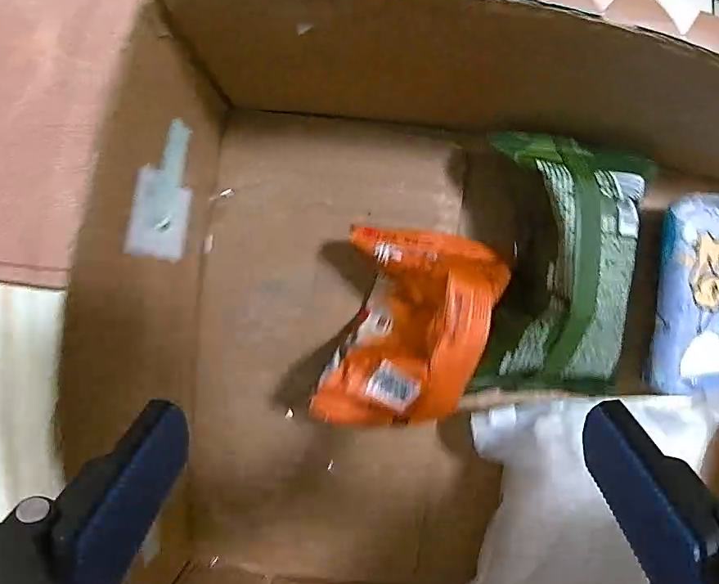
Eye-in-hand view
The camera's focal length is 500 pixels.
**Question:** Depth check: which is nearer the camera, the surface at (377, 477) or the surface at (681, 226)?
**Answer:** the surface at (681, 226)

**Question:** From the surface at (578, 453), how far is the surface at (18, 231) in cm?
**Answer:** around 30.6cm

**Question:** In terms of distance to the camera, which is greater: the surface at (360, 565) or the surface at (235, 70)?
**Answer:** the surface at (360, 565)

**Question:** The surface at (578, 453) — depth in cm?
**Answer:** around 18.5cm

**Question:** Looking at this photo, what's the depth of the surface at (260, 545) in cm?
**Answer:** around 22.9cm

